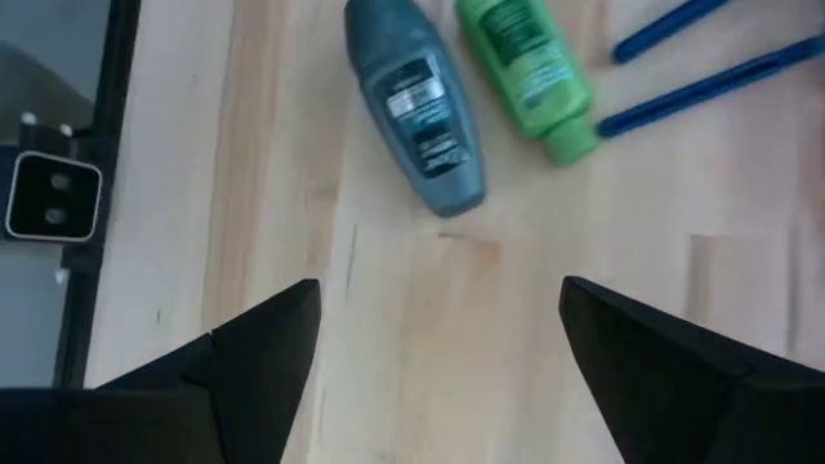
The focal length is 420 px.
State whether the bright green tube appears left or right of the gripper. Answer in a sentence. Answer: Horizontally, the bright green tube is offset from the gripper to the right.
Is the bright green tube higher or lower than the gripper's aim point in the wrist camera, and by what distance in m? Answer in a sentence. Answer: Seen from the wrist camera, the bright green tube sits off the gripper axis vertically, at 0.06 m up.
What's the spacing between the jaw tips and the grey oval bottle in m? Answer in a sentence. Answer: The gap between the jaw tips and the grey oval bottle is about 0.11 m.
